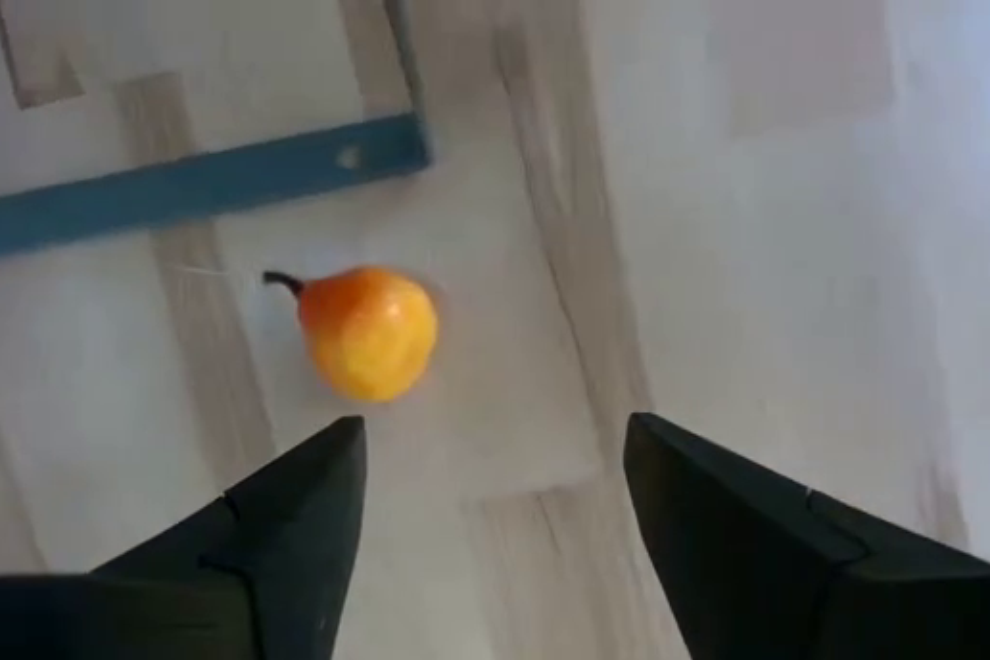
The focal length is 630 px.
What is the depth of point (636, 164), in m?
0.160
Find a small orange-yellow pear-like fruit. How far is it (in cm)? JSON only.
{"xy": [367, 330], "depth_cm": 13.7}
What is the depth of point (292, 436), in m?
0.168
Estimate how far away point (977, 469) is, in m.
0.166
